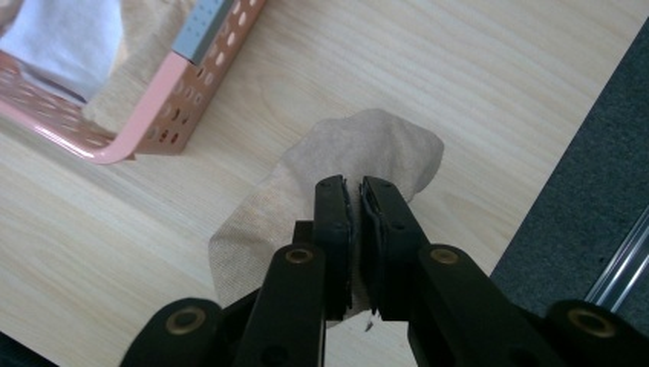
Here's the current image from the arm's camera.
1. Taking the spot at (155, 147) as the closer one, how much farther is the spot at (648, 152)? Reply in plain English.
Compared with the spot at (155, 147), the spot at (648, 152) is farther from the lens by 67 centimeters.
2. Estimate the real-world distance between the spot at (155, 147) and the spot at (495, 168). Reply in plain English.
distance from the spot at (155, 147) to the spot at (495, 168) is roughly 23 centimeters
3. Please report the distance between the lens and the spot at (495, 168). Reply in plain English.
The estimated depth of the spot at (495, 168) from the camera is 24 centimeters.
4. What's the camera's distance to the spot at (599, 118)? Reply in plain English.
In this image, the depth of the spot at (599, 118) is roughly 87 centimeters.
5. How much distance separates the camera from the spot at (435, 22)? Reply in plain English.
The distance from the camera to the spot at (435, 22) is 24 centimeters.
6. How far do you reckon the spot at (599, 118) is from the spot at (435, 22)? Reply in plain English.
As the crow flies, the spot at (599, 118) to the spot at (435, 22) is 91 centimeters.
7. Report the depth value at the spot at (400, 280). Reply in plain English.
Looking through the camera, the spot at (400, 280) is about 8 centimeters away.
